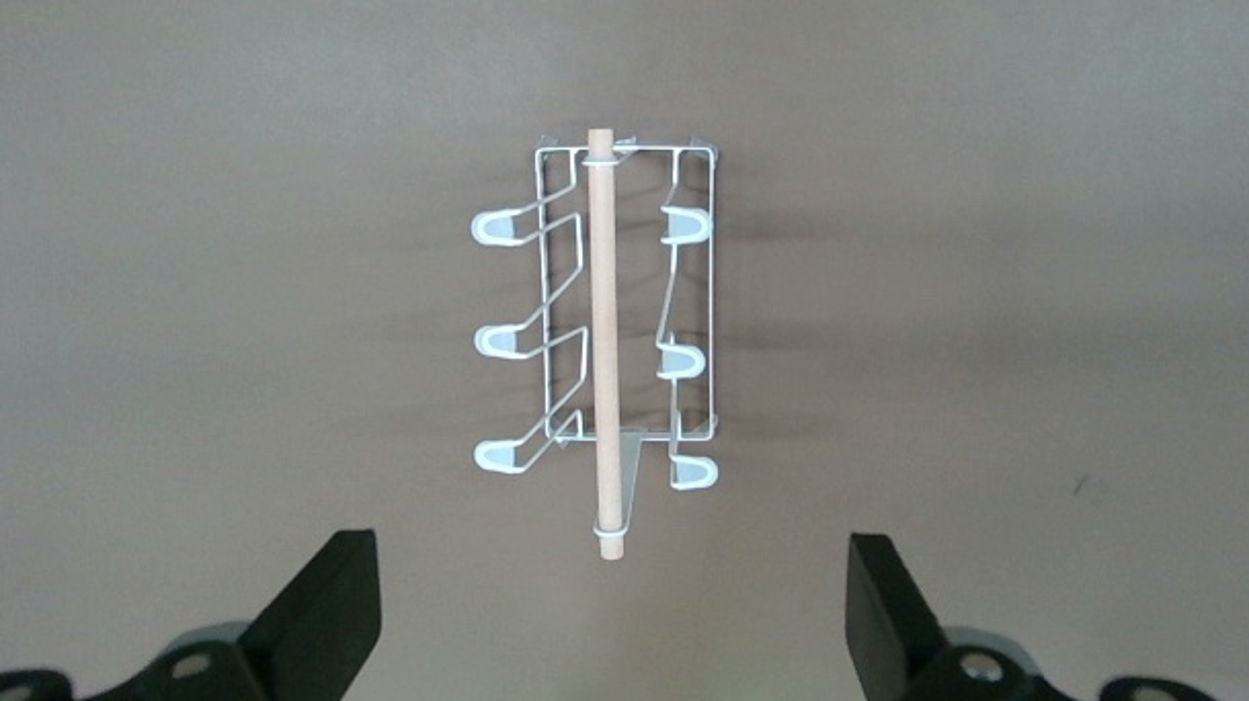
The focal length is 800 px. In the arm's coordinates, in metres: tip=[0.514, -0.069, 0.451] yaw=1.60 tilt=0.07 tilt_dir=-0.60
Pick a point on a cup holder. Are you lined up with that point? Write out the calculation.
Cup holder: at (686, 363)
Going straight down, the gripper lands at: (674, 277)
Gap right in the image ≈ 0.011 m
Gap up in the image ≈ -0.029 m
Image right, in the arm's axes = (cos(yaw), sin(yaw)) = (cos(1.60), sin(1.60)) = (-0.029, 1.000)
Image up, in the arm's axes = (-sin(yaw), cos(yaw)) = (-1.000, -0.029)
Move = gap right × image right + gap up × image up = 0.011 × (-0.029, 1.000) + (-0.029) × (-1.000, -0.029) = (0.029, 0.012) m
New position = tip + move = (0.514, -0.069) + (0.029, 0.012) = (0.543, -0.057) m
Distance to move = √(0.029² + 0.012²) = 0.031 m
Lined up (within 0.02 m)? 0.031 ≥ 0.02, so no
